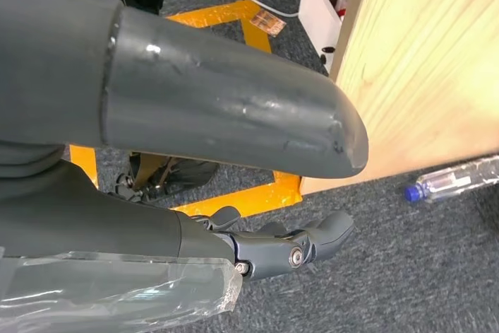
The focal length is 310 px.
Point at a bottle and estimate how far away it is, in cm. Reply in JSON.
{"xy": [458, 179], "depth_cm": 60.7}
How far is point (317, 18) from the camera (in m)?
0.67
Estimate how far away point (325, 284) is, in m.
0.60
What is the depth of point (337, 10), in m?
0.65
